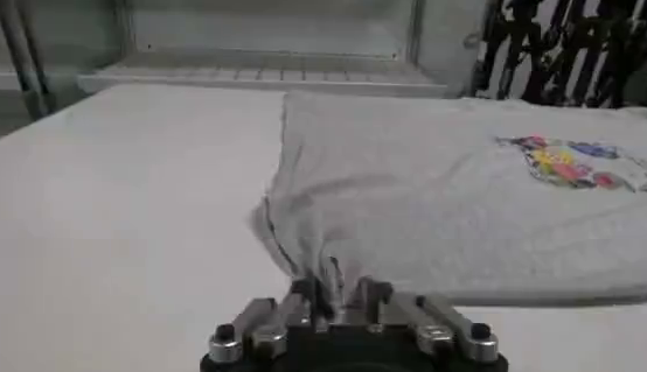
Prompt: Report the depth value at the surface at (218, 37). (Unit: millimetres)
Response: 1225 mm

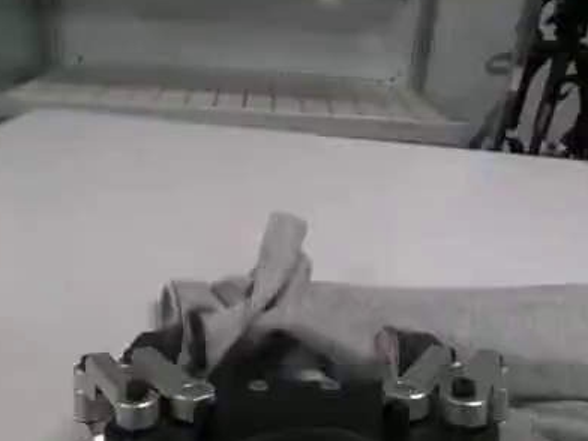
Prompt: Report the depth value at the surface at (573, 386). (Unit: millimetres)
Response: 248 mm

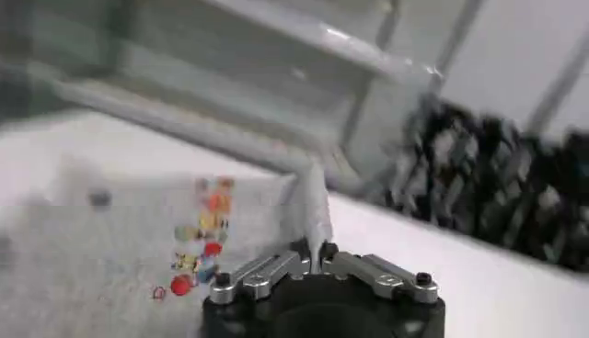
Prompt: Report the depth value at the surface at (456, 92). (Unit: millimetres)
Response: 1529 mm

